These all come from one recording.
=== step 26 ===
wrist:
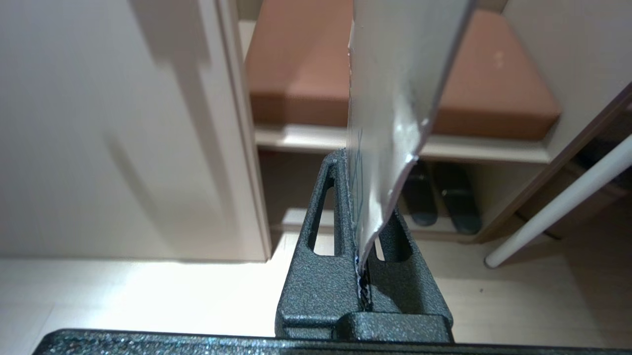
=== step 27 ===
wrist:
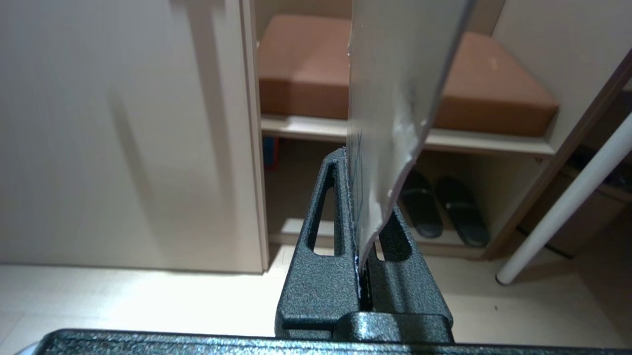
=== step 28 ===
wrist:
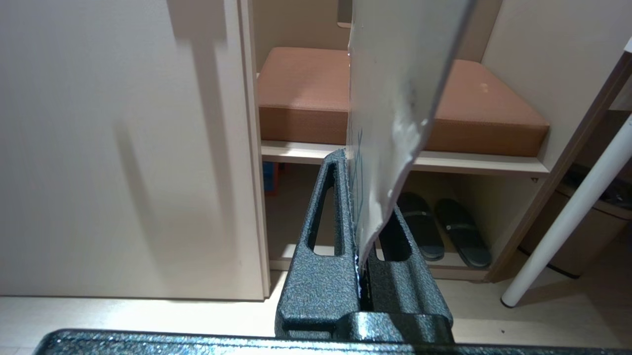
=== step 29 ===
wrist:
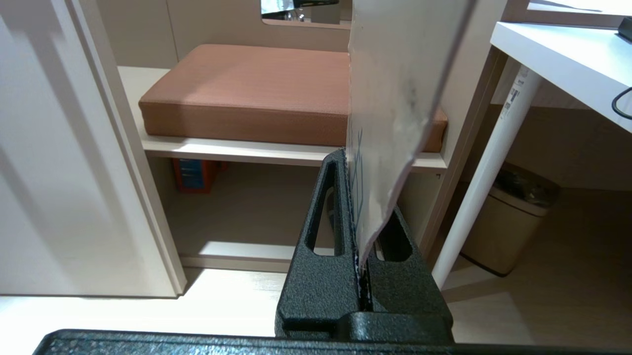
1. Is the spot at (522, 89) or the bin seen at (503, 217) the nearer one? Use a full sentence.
In the comparison between the spot at (522, 89) and the bin seen at (503, 217), the closer to the camera is the spot at (522, 89).
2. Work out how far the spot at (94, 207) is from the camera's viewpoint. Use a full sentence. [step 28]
Measured from the camera, the spot at (94, 207) is 66.1 cm away.
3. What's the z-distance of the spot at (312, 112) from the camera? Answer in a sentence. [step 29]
The camera's distance to the spot at (312, 112) comes out to 69.4 cm.
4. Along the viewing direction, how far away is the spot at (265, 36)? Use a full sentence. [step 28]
The distance from the camera to the spot at (265, 36) is 101.1 cm.
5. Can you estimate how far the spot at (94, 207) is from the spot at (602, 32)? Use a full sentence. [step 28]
The spot at (602, 32) and the spot at (94, 207) are 106.4 cm apart.
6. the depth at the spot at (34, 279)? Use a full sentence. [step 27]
The spot at (34, 279) appears at a camera distance of 84.4 cm.
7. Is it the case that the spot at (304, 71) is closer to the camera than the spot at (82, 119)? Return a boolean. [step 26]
false
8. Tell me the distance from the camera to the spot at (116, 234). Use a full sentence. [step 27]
The spot at (116, 234) has a depth from the camera of 77.4 cm.
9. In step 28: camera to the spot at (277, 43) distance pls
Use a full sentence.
Looking through the camera, the spot at (277, 43) is about 102.2 cm away.
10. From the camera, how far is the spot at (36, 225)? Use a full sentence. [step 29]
The camera sees the spot at (36, 225) at a depth of 69.7 cm.
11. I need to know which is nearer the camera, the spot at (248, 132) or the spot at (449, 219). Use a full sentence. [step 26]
Comparing the spot at (248, 132) with the spot at (449, 219), the nearer to the camera is the spot at (248, 132).
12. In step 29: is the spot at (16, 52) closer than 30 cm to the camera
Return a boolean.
false
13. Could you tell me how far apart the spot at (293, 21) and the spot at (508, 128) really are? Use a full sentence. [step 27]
The estimated distance from the spot at (508, 128) to the spot at (293, 21) is 64.3 cm.
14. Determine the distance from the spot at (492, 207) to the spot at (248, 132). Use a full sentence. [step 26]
The direct distance between the spot at (492, 207) and the spot at (248, 132) works out to 74.1 cm.
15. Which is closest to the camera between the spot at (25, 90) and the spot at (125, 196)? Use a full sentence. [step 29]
For the spot at (25, 90) versus the spot at (125, 196), closer to the camera is the spot at (25, 90).
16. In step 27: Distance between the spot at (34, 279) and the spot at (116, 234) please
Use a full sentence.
The distance separating the spot at (34, 279) and the spot at (116, 234) is roughly 30.4 cm.
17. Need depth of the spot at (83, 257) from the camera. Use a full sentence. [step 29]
Along the camera's viewing axis, the spot at (83, 257) is 76.3 cm out.
